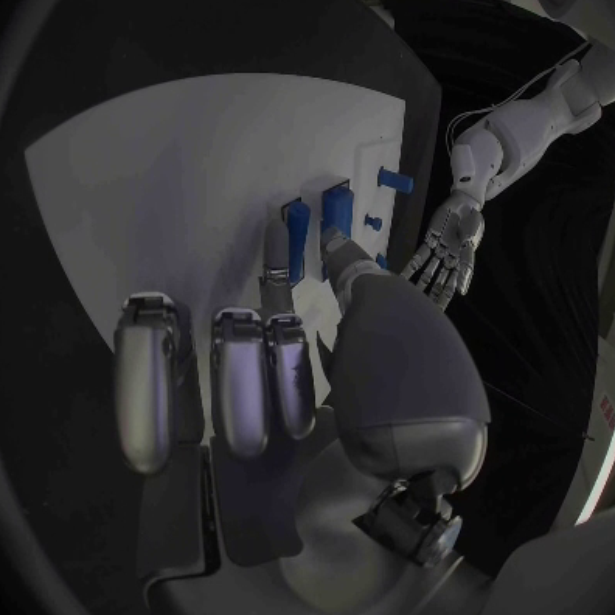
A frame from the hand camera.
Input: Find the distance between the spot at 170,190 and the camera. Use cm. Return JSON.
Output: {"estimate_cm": 9.0}
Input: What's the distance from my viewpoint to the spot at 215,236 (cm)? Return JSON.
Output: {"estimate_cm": 12.3}
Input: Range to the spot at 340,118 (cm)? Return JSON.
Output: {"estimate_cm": 17.0}
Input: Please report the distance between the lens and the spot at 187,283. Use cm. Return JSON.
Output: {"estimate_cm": 11.8}
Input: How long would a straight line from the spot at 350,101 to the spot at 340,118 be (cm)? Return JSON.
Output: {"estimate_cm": 2.4}
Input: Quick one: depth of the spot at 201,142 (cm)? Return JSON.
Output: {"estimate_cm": 9.3}
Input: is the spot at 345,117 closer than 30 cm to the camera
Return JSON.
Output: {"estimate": true}
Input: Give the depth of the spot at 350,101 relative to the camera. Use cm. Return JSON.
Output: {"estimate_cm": 17.0}
